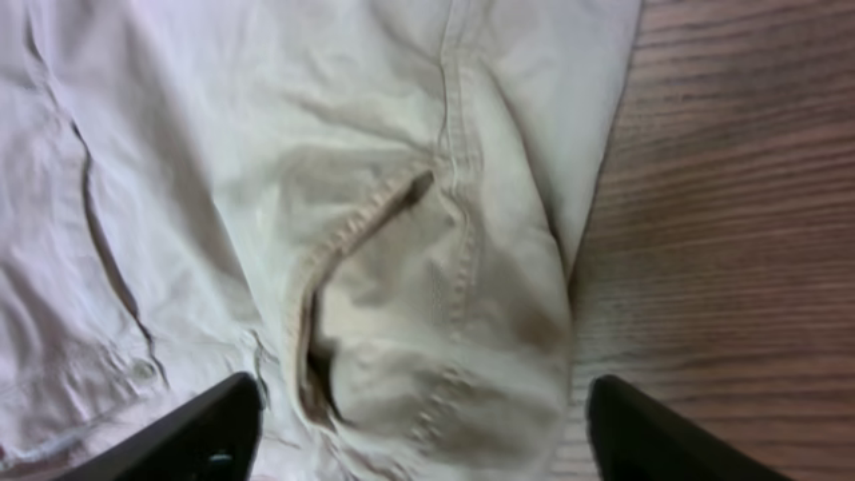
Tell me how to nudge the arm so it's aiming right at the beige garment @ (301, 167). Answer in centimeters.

left 6.5 / up 1.1

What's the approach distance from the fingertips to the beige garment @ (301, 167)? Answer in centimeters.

14.9

